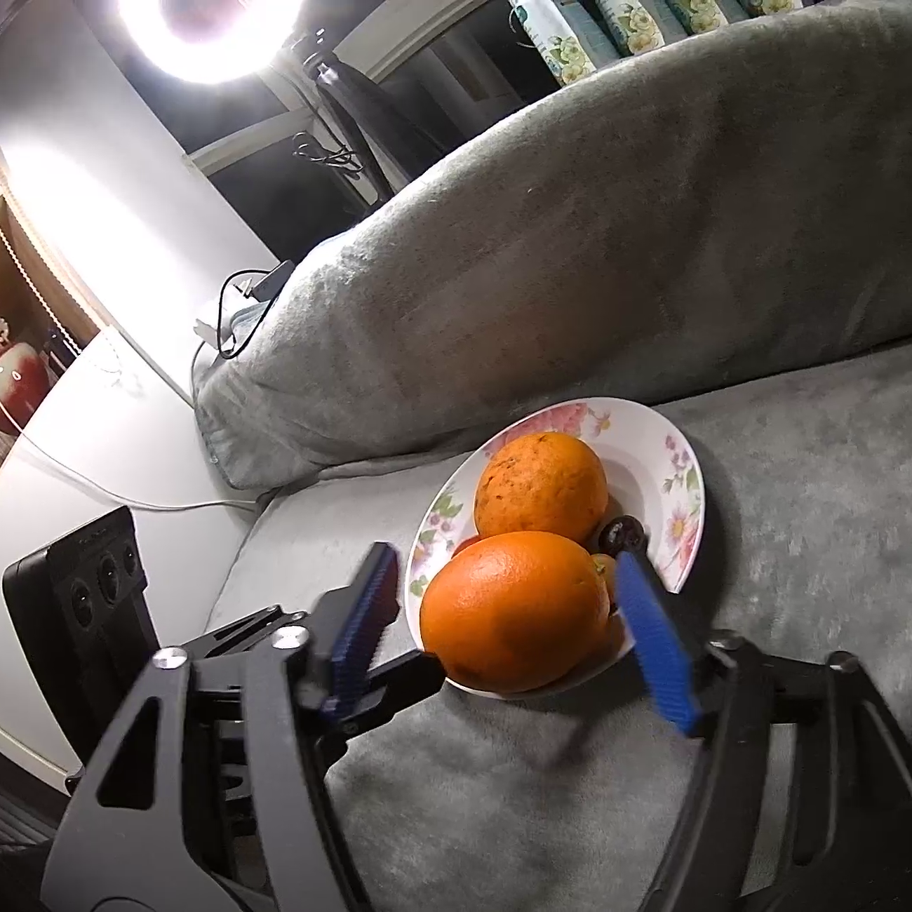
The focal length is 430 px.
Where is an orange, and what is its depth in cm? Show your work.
Position in the image: (546, 483)
Opposite edges: (478, 483), (607, 488)
Apparent span = √((607 − 478)² + (488 − 483)²) = 129 px
Physical span ≈ 6.5 cm
Depth = focal length × physical span / apparent span = 430 × 6.5 / 129 = 21.7 cm
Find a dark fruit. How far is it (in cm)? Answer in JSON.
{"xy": [624, 533], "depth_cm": 19.8}
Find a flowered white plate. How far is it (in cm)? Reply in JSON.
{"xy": [647, 457], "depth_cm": 21.9}
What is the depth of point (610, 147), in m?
0.162
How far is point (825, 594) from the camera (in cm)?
13.4
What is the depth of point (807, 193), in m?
0.140
